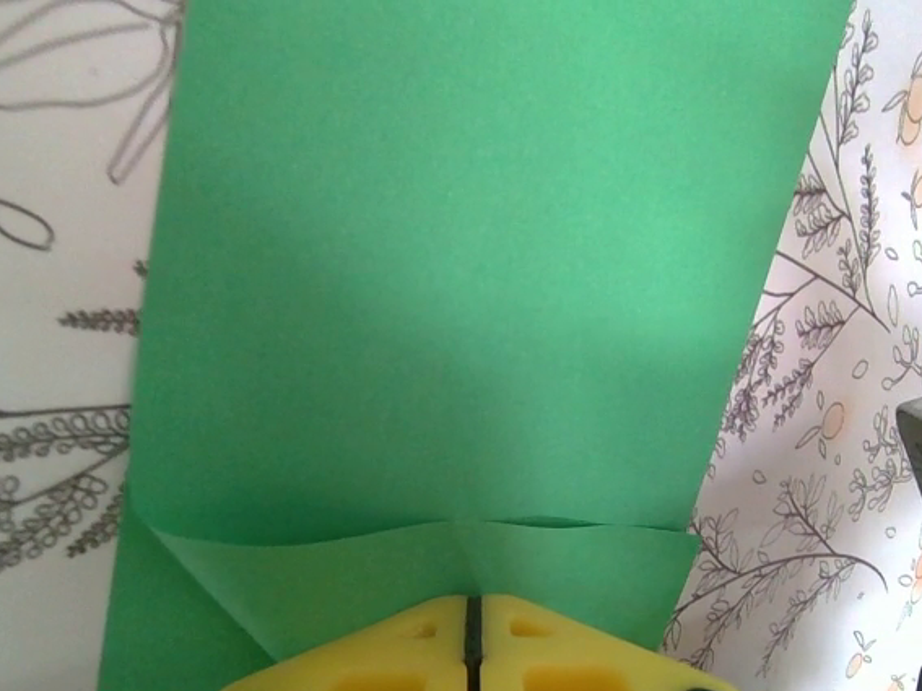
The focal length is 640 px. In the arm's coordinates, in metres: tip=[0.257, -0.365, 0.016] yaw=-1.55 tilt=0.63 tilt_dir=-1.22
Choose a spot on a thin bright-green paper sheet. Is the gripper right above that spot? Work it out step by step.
Thin bright-green paper sheet: pixel (464, 243)
Spot straight below the gripper: (467, 618)
Error right in the picture ≈ 0.000 m
Error up in the picture ≈ 0.055 m
Picture right, in the arm's axes = (cos(yaw), sin(yaw)) = (cos(-1.55), sin(-1.55)) = (0.021, -1.000)
Picture up, in the arm's axes = (-sin(yaw), cos(yaw)) = (1.000, 0.021)
Move = error right · picture right + error up · picture up = 0.000 · (0.021, -1.000) + 0.055 · (1.000, 0.021) = (0.055, 0.001) m
Goal = tip + move = (0.257, -0.365) + (0.055, 0.001) = (0.312, -0.364) m
Length of the move = √(0.055² + 0.001²) = 0.055 m
Lined up (within 0.02 m)? 0.055 ≥ 0.02, so no
